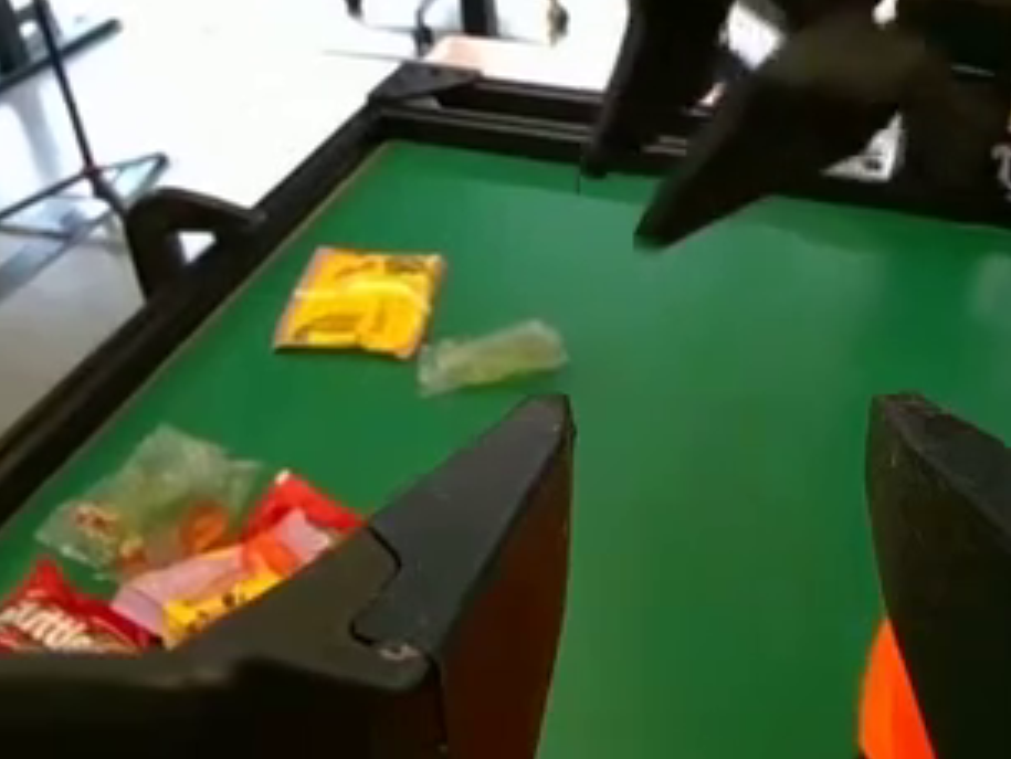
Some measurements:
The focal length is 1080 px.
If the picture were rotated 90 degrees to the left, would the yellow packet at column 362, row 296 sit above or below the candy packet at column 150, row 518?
above
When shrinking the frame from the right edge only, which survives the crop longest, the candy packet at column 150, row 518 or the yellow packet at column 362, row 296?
the candy packet
